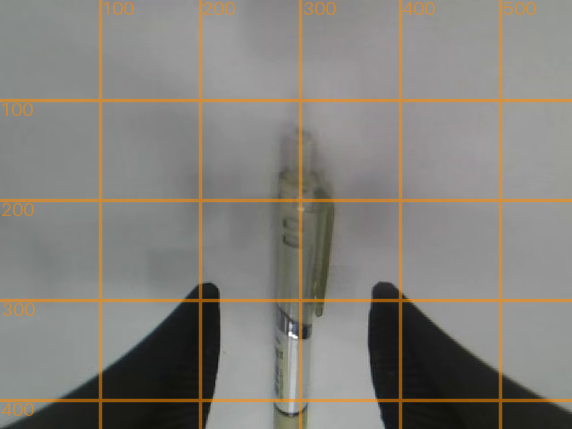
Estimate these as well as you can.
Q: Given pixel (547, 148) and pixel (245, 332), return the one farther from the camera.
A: pixel (245, 332)
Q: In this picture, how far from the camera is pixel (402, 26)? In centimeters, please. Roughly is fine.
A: 10
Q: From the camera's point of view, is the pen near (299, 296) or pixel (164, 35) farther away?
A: pen near (299, 296)
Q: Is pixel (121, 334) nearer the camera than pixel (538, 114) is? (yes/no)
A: no
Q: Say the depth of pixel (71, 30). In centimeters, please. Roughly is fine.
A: 10
